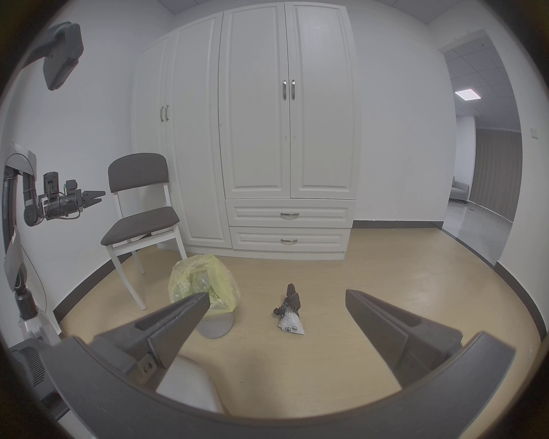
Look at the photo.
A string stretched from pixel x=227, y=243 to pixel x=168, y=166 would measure 67.6 centimeters.
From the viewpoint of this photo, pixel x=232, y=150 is 77.3 centimeters away.
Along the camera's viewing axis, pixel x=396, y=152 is 110.5 centimeters out.
